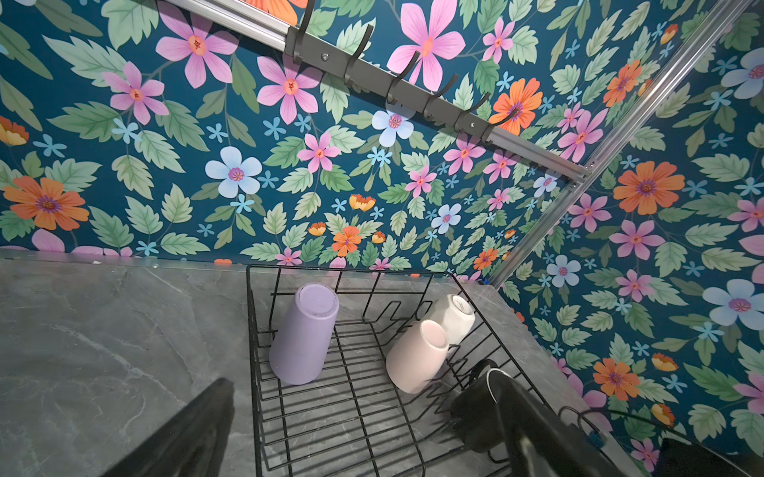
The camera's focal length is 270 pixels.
**If the photo were rotated 90 degrees counterclockwise, would the white mug at (452, 312) appear below or above the lilac tumbler at (303, 335)?**
above

**Shove the lilac tumbler at (303, 335) toward the white mug at (452, 312): does it go right or left in this picture?**
right

